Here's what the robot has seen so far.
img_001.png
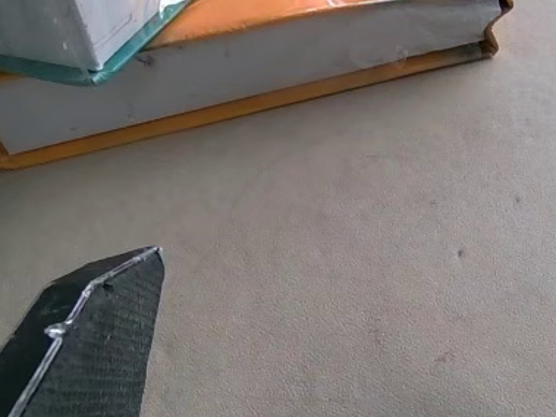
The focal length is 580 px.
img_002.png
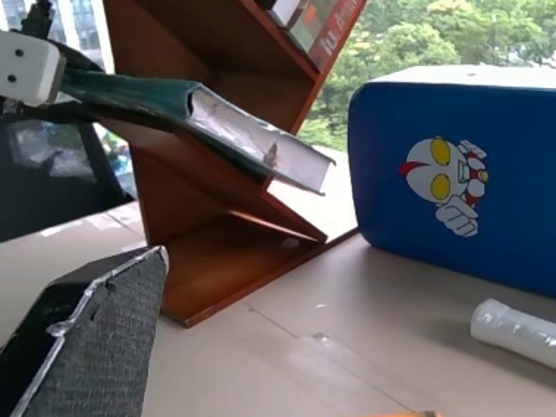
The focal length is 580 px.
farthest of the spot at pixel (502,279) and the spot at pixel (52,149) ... The spot at pixel (52,149)
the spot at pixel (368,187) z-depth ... 54.7 cm
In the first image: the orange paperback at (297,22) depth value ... 15.6 cm
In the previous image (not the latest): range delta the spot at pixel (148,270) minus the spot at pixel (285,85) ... -7.6 cm
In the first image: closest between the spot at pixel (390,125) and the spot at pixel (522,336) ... The spot at pixel (522,336)
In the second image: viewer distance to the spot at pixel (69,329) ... 7.0 cm
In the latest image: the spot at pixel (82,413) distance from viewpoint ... 7.2 cm
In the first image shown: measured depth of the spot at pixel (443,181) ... 15.0 cm
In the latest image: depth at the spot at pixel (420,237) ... 52.5 cm
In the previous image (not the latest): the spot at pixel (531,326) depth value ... 11.9 cm
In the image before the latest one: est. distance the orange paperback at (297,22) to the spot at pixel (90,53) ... 5.5 cm
